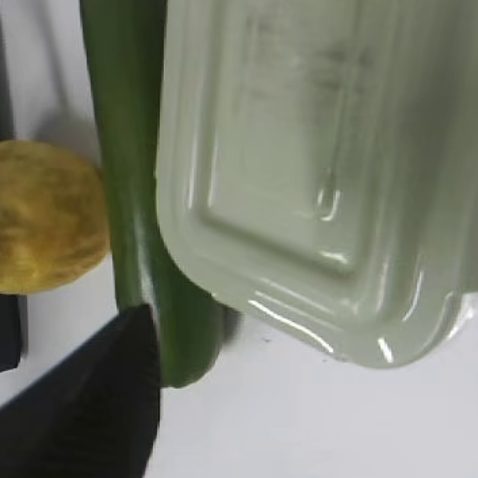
the lunch box @ column 347, row 113 distance from fingertips (centimetres)	5.8
L/R of the cucumber @ column 130, row 123 w.r.t. gripper	left
fingertips to the cucumber @ column 130, row 123 along approach axis (centimetres)	12.6
